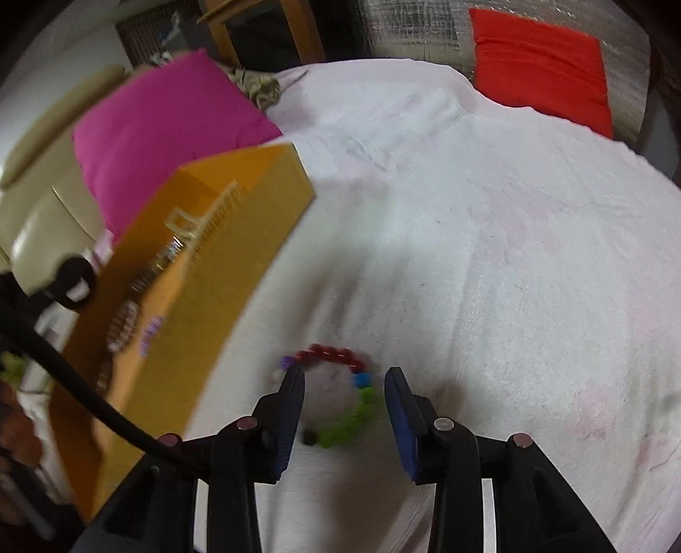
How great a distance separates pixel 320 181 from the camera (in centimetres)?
28.4

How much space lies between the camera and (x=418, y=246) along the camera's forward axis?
20.1 cm

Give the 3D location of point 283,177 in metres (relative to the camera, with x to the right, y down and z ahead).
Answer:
(-0.047, -0.083, 0.212)

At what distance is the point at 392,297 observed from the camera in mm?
180

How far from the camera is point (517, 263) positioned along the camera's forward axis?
168 mm

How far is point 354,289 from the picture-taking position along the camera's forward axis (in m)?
0.191

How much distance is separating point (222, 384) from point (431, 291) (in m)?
0.160

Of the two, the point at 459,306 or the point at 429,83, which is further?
the point at 429,83

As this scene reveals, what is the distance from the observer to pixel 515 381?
0.123 metres

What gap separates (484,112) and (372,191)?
0.335 meters

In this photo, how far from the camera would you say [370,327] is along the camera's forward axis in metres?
0.171

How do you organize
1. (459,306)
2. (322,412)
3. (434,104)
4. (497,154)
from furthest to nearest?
1. (434,104)
2. (497,154)
3. (459,306)
4. (322,412)

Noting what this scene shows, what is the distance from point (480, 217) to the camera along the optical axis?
0.663 ft

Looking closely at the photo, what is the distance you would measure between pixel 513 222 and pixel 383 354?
6.08 inches

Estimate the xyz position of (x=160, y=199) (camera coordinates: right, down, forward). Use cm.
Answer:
(-23.1, -10.6, 28.3)

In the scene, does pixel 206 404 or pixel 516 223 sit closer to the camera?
pixel 206 404

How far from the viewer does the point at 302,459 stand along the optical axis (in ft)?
0.421

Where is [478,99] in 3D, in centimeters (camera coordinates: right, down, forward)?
(26.9, -35.9, 40.1)

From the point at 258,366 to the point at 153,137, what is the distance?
0.458m

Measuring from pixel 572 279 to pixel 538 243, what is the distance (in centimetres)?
4.0

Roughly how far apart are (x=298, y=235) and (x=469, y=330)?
161 millimetres

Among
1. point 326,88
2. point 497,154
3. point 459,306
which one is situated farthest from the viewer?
point 326,88

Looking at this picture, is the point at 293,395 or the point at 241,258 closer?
the point at 293,395
